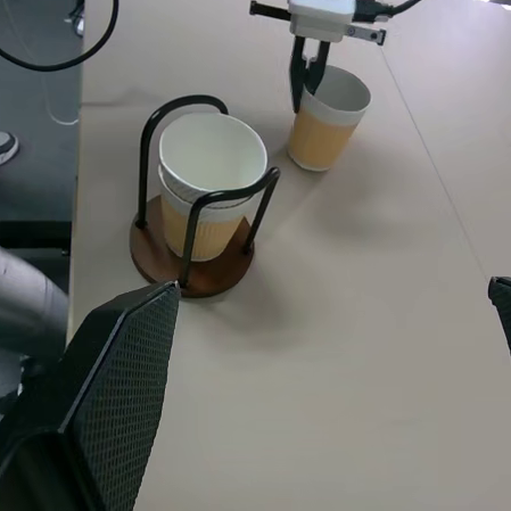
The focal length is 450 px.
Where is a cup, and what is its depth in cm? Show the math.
Location: (329, 117)
Endpoints: (300, 165), (350, 72)
Size in the image = √((350 − 300)² + (165 − 72)²) = 106 px
Real size ≈ 10.0 cm
Depth = focal length × real size / size in the image = 450 × 10.0 / 106 = 42.5 cm
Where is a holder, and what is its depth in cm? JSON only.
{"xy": [213, 277], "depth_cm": 35.6}
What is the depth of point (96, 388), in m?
0.064
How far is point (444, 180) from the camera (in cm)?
51.7
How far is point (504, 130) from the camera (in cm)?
61.1
